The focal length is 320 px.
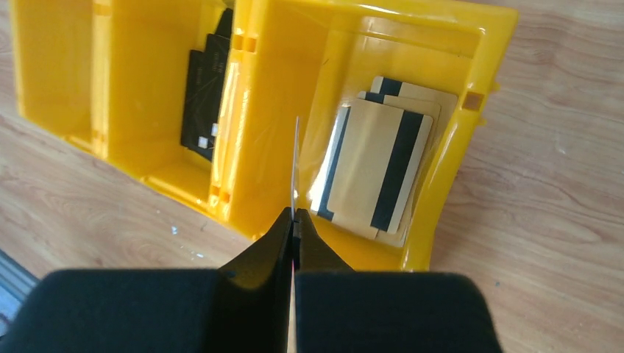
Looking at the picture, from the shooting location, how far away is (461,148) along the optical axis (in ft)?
0.440

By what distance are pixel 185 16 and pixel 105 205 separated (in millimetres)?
268

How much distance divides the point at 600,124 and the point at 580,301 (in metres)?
0.107

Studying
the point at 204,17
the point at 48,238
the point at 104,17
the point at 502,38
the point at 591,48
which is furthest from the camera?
the point at 48,238

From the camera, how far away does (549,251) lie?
192 millimetres

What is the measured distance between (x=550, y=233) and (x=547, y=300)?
0.146 feet

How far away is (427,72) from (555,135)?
3.19 inches

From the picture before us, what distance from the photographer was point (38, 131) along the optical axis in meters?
0.430

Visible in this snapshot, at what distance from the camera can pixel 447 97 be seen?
194 mm

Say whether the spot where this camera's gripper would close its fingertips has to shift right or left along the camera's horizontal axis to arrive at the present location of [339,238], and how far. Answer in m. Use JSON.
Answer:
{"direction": "right", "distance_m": 0.028}

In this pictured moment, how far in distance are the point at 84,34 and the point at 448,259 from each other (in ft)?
1.240

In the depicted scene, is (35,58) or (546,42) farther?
(35,58)

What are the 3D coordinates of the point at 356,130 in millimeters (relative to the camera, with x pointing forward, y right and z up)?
(221, 33, 31)

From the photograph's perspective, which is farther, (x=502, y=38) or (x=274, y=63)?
(x=274, y=63)

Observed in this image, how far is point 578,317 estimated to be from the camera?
0.631ft

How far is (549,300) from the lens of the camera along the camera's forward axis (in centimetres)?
19.7

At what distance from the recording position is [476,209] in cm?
20.6

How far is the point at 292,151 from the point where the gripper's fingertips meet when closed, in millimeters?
88

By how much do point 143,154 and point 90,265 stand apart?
0.280 meters

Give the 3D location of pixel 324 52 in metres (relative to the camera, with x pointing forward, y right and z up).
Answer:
(0.220, 0.010, 0.085)

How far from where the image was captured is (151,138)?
26.8cm

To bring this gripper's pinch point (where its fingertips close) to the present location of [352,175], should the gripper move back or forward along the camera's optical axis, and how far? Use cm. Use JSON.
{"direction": "forward", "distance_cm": 8.0}

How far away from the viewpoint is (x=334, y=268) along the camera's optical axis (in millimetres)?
79

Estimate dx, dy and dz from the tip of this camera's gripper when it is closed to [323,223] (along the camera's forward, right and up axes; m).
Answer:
(0.090, 0.017, -0.017)

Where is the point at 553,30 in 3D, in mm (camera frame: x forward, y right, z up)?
(171, 133, 79)

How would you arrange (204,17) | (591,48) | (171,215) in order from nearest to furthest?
(591,48), (204,17), (171,215)
